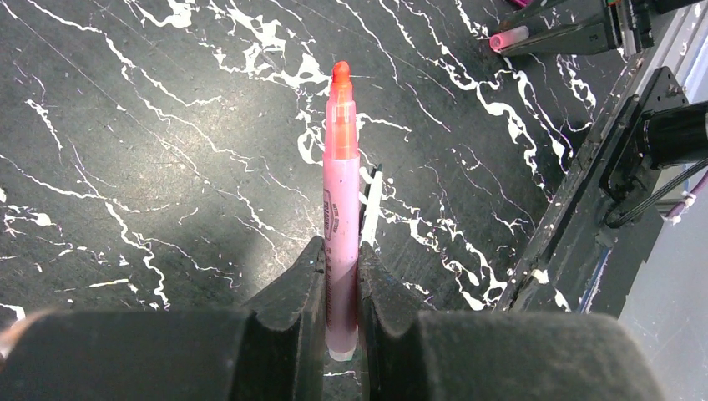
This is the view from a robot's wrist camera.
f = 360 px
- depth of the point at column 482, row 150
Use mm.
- about 307 mm
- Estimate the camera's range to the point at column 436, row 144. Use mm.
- about 287 mm
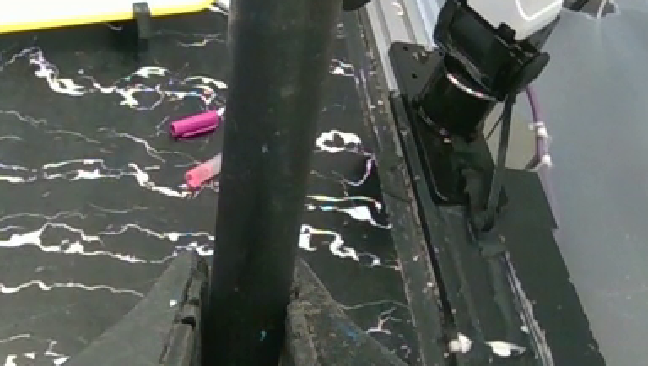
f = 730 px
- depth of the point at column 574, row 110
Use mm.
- about 779 mm
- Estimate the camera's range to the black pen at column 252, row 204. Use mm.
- about 115 mm
